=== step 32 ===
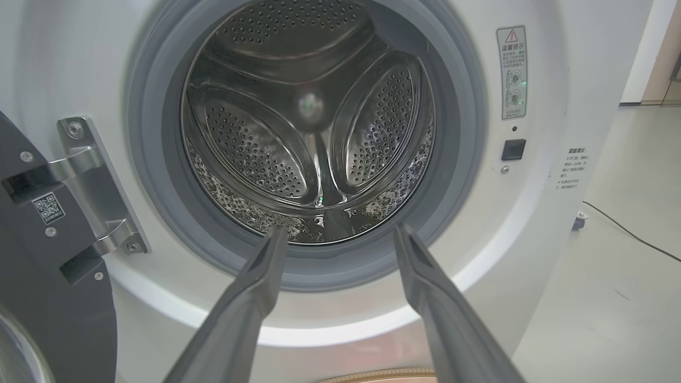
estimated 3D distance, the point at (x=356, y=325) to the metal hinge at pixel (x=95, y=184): 32 cm
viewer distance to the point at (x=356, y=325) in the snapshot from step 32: 36 cm
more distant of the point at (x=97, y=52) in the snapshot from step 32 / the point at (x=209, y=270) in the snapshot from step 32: the point at (x=209, y=270) in the snapshot from step 32
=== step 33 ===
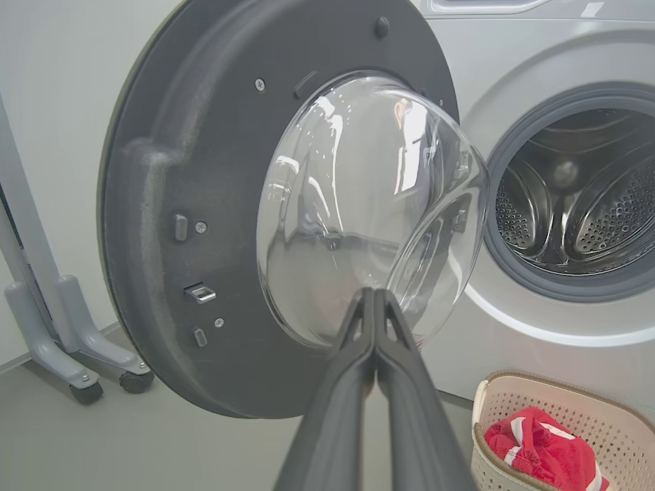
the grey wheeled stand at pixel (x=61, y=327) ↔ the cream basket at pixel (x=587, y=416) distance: 104 cm
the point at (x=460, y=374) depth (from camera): 64 cm
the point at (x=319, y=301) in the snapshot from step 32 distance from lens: 34 cm
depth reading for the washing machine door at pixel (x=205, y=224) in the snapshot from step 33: 22 cm
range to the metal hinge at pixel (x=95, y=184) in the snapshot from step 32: 22 cm
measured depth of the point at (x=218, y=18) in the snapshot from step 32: 19 cm
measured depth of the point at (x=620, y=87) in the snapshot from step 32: 23 cm
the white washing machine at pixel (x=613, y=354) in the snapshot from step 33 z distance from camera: 48 cm
